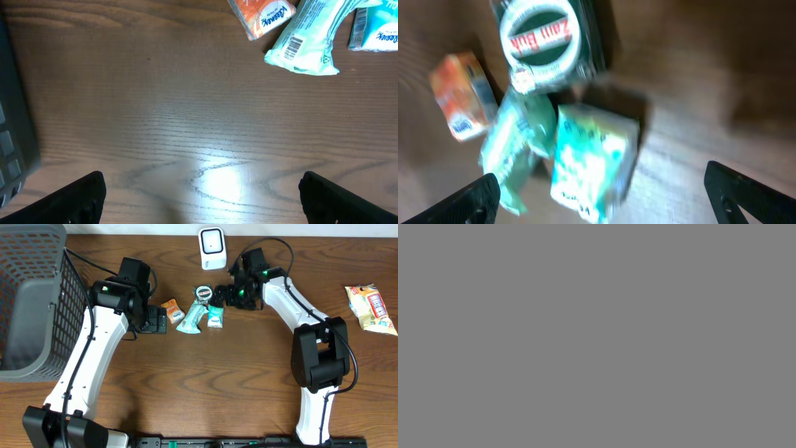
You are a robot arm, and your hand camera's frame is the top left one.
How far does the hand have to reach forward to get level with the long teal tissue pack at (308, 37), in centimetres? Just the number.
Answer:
15.2
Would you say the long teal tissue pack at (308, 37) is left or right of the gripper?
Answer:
right
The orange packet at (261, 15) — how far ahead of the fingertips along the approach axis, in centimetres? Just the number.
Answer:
16.0
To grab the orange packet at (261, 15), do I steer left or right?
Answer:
right
